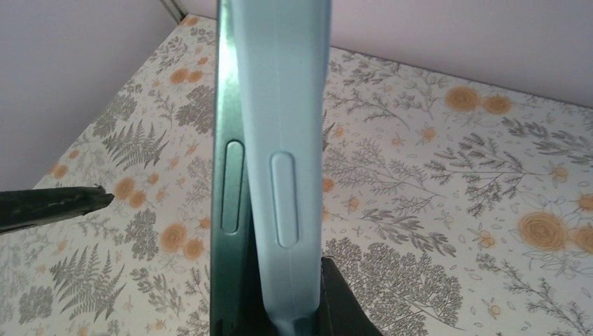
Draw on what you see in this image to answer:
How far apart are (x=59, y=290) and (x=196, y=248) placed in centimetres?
23.4

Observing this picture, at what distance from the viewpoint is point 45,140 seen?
1.974 feet

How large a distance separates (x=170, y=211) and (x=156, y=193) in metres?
0.05

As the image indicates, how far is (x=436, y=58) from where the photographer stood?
0.41m

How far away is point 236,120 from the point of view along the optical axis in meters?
0.05

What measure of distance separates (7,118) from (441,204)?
736 millimetres

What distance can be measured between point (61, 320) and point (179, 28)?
0.58 meters

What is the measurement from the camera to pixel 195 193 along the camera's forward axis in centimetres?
44.7

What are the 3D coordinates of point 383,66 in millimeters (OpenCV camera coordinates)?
(128, -156, 448)

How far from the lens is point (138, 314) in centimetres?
38.8

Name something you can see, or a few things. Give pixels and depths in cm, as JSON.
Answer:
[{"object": "pale blue case", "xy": [287, 140], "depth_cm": 4.3}]

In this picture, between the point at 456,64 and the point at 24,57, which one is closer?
the point at 456,64

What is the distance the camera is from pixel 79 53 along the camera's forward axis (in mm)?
591

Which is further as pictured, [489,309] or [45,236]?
[45,236]

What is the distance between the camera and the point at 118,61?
653 mm

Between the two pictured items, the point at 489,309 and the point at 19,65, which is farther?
the point at 19,65

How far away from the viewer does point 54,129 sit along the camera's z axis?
1.992ft

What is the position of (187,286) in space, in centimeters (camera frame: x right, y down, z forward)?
(-14.2, 14.9, 38.6)
